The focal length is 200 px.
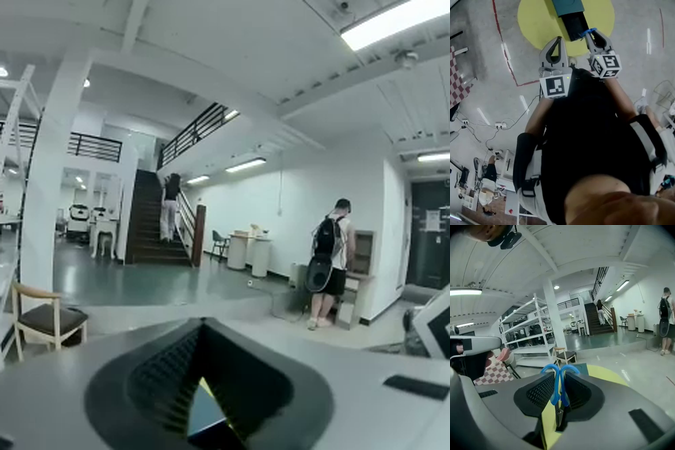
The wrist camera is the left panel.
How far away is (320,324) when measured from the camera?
2.380m

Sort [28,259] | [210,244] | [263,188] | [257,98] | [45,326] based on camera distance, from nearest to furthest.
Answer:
[45,326] → [28,259] → [257,98] → [263,188] → [210,244]

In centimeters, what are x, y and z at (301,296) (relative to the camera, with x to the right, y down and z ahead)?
(121.8, 111.7, 309.1)

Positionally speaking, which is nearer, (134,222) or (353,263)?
(353,263)

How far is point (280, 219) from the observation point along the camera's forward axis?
3.958 metres

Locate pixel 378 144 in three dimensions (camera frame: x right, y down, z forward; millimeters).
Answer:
(2246, -1136, 2530)

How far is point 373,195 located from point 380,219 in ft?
1.164

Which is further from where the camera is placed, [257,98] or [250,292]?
[250,292]

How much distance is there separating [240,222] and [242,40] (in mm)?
3742

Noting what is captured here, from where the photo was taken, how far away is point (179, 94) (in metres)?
5.614

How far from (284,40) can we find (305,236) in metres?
2.874

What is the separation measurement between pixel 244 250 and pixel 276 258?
676 millimetres

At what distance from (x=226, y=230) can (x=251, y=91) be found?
350.3 centimetres

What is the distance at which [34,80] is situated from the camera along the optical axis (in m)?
3.131

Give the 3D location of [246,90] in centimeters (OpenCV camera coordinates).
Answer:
(28.6, -161.9, 220.3)

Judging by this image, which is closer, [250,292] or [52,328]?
[52,328]

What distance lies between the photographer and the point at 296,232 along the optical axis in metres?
3.647

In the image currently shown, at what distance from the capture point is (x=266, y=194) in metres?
4.295

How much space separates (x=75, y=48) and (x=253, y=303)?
332.0 centimetres

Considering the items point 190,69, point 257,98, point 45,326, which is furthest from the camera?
point 257,98

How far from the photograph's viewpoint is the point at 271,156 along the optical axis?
425.1 cm

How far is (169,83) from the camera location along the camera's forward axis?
1870 millimetres

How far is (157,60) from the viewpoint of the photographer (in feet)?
5.223
